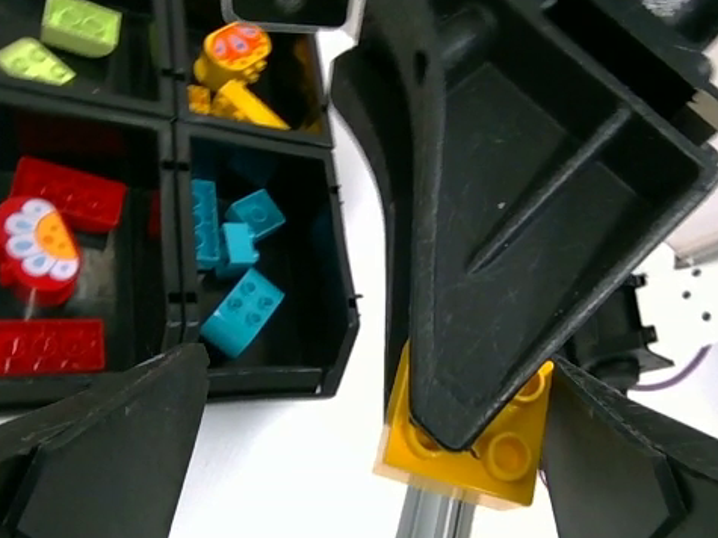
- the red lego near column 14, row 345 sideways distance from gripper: 8.3 inches to the left
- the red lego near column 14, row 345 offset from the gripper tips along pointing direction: 4.3 inches
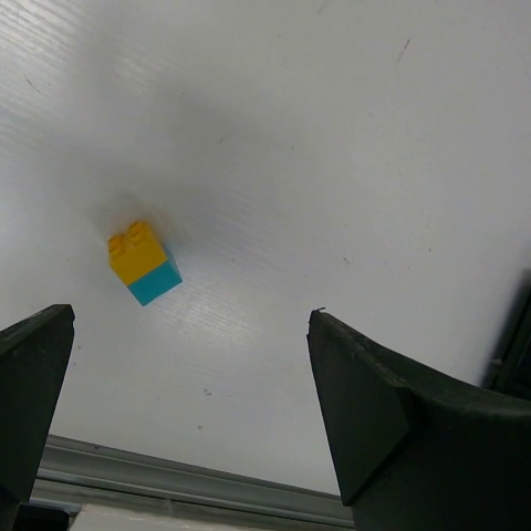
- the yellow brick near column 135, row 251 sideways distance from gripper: 1.5 inches to the left
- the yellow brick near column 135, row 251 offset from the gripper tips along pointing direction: 3.8 inches
